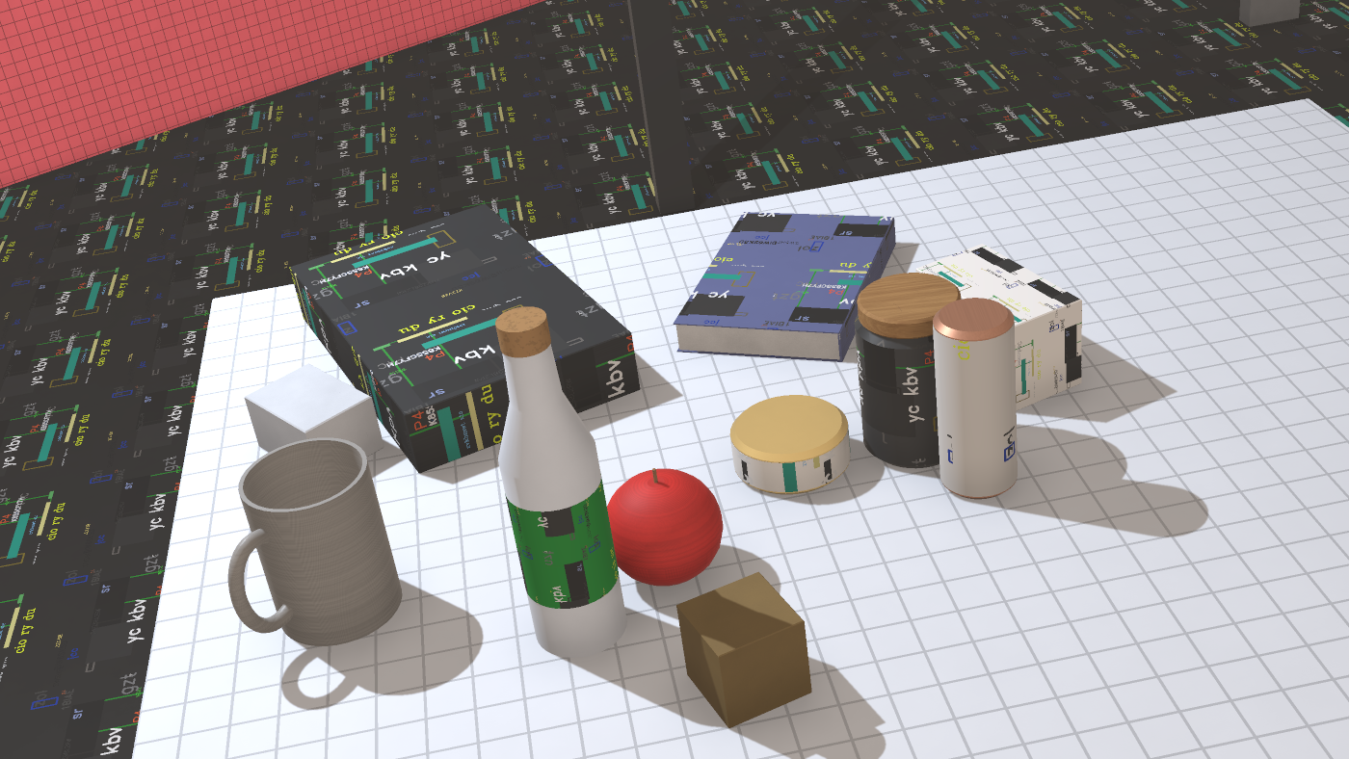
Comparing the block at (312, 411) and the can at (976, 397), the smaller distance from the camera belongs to the can.
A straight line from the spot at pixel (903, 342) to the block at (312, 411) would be 1.5 feet long.
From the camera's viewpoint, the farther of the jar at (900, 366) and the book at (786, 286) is the book.
